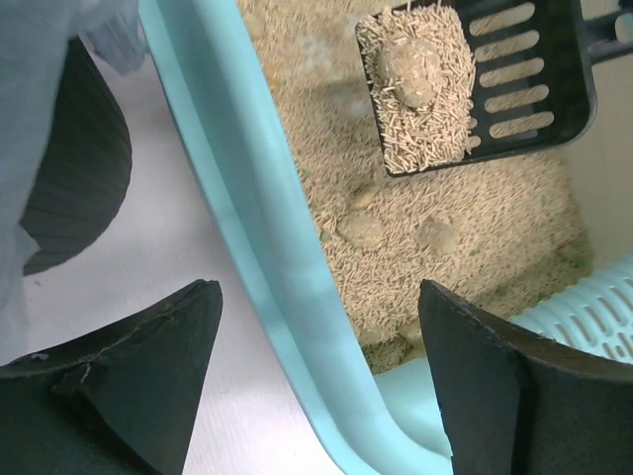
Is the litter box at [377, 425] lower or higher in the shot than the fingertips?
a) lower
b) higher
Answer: a
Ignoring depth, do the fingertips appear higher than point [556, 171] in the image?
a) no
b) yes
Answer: a
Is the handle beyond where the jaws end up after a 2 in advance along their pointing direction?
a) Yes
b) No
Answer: a
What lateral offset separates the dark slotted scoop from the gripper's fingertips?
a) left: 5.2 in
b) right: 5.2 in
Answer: b
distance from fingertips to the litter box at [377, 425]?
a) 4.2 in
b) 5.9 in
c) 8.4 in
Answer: a
